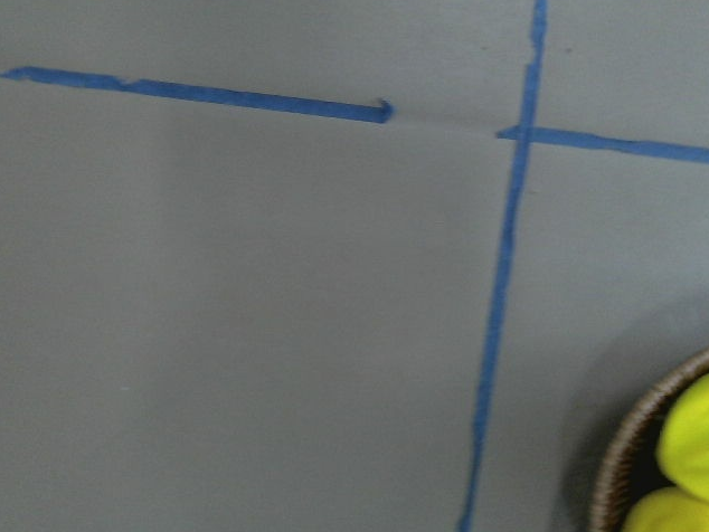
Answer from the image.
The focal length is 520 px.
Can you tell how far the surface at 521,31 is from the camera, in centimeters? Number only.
33.8
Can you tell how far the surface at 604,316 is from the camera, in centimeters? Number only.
33.7
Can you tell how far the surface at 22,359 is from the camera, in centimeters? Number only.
34.2
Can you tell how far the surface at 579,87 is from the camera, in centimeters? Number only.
33.7
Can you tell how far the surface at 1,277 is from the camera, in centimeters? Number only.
34.3
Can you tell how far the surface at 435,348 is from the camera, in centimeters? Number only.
33.9
